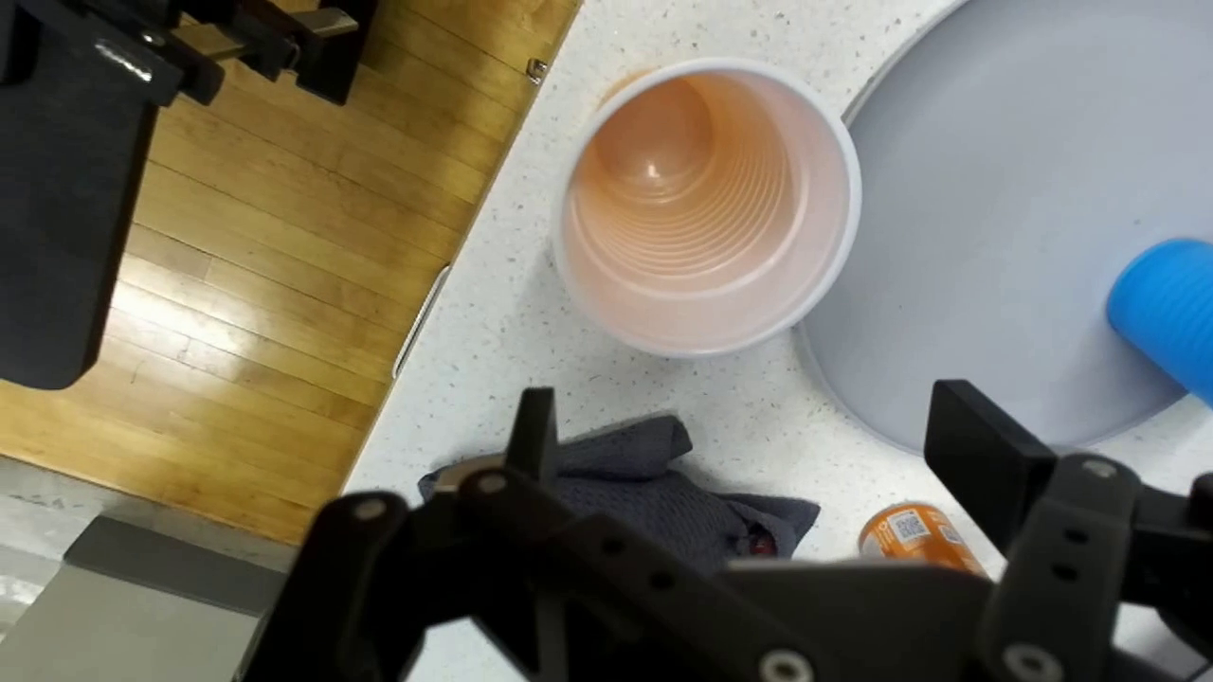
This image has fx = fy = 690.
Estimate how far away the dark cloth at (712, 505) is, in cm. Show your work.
Physical size ≈ 13.4 cm
Edge pixels: (572, 439), (798, 545)
Apparent size = √((798 − 572)² + (545 − 439)²) = 250 px
Distance from the camera = focal length × physical size ÷ apparent size = 690 × 13.4 ÷ 250 = 37.0 cm
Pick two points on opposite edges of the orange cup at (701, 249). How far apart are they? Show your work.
Physical size ≈ 9.2 cm
Edge pixels: (681, 357), (737, 58)
Apparent size = √((737 − 681)² + (357 − 58)²) = 304 px
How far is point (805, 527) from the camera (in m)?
0.422
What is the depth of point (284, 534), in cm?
151.5
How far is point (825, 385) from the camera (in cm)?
35.8
